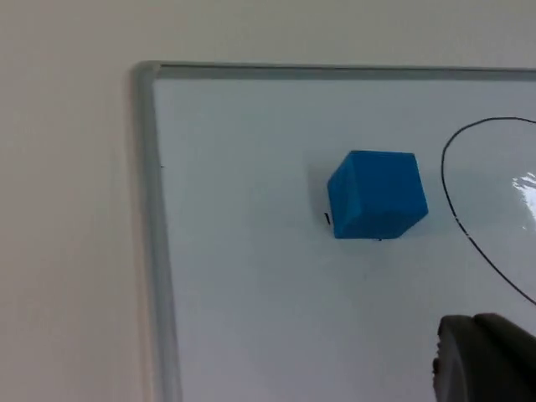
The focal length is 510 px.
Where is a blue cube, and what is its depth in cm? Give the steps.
Position in the image: (377, 195)
Edges: (328, 195), (425, 195)
Apparent size = 425 - 328 = 97 px
Actual size ≈ 7.2 cm
Depth = focal length · actual size / apparent size = 510 · 7.2 / 97 = 37.9 cm
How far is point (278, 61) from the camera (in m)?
0.47
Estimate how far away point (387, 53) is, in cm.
51.1
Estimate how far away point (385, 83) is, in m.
0.48
